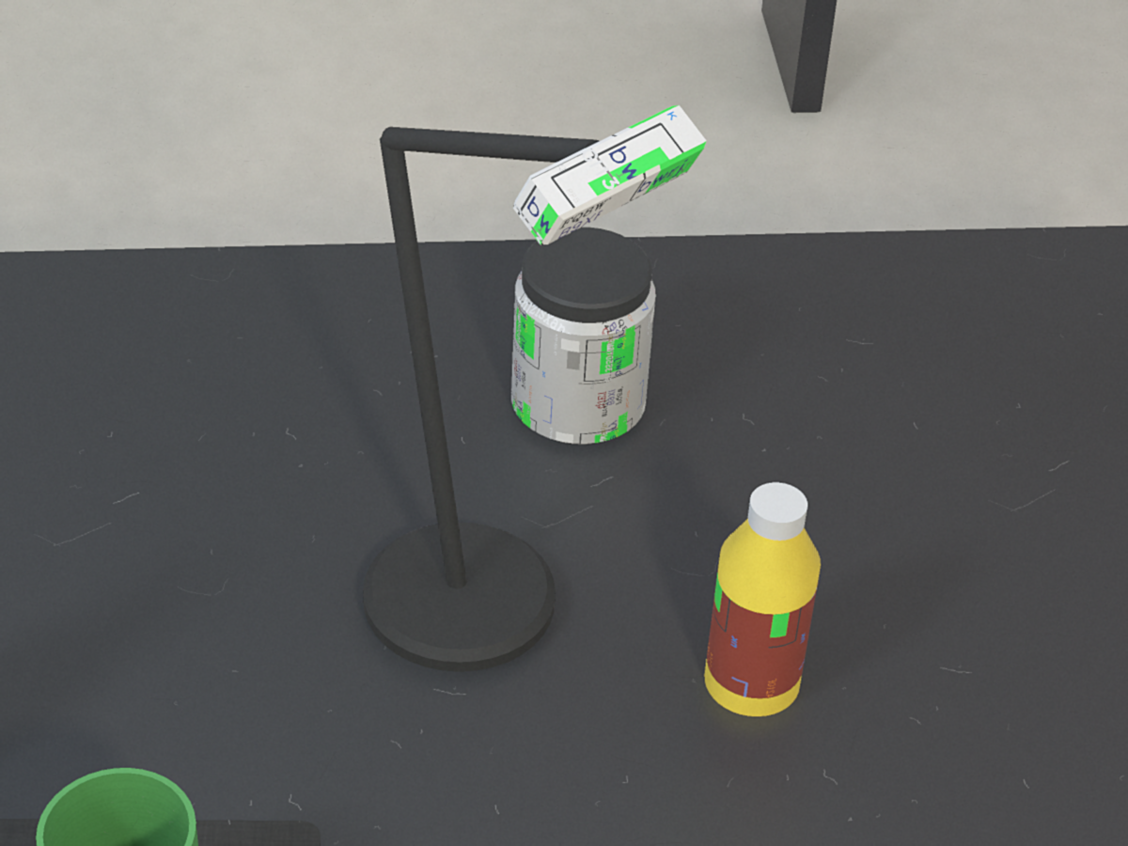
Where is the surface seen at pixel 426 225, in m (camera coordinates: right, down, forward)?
(-0.157, -0.226, 2.604)

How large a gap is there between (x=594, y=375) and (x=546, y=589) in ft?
0.483

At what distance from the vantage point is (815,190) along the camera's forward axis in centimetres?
268.7

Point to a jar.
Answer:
(583, 336)

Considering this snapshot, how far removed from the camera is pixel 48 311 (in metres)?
1.503

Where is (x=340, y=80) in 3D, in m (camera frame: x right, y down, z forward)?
(-0.275, -0.422, 2.812)

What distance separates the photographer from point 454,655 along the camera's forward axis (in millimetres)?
1275

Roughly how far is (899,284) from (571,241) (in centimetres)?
28.0

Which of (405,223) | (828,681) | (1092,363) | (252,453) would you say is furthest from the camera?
(1092,363)

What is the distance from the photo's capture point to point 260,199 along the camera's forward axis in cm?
262.6

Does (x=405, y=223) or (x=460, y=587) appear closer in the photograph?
(x=405, y=223)

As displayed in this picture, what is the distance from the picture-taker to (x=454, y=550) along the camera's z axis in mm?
1295

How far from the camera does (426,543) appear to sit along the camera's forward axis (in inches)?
52.57

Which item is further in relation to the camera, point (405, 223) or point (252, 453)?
point (252, 453)

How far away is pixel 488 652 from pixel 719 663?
13.0cm

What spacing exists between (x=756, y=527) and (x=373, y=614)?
237mm

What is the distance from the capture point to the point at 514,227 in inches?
102.71

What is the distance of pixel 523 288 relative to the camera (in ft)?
4.534
